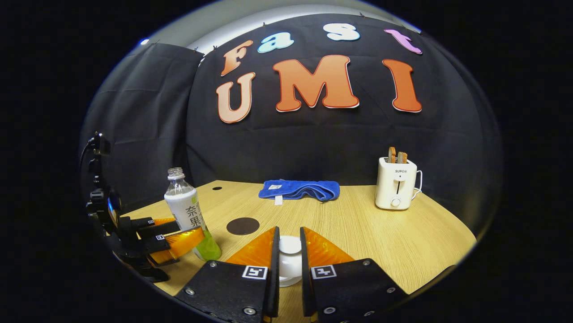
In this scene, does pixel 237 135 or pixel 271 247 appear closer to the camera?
pixel 271 247

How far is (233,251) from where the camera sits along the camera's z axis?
0.235 metres

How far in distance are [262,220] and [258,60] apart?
86.9cm

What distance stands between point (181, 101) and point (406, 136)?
1.403m

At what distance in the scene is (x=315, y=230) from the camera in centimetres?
31.0

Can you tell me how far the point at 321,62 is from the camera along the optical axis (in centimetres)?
46.5

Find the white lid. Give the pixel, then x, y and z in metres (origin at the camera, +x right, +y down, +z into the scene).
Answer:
(290, 259), at (0.003, 0.087, 0.092)

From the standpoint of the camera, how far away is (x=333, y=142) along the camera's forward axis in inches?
21.67

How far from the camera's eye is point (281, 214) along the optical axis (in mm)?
409

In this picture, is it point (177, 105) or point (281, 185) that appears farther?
point (177, 105)

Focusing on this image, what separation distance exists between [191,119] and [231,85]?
430 millimetres

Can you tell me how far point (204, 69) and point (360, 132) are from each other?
1.244 m

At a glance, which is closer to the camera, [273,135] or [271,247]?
[271,247]

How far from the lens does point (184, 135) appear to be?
829 millimetres

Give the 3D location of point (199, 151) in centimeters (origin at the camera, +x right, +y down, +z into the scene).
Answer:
(-59.8, -10.7, 83.0)

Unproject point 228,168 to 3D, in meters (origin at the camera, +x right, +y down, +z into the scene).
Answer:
(-0.346, 0.017, 0.779)

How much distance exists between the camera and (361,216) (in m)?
0.338

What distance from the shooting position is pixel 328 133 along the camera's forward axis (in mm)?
547
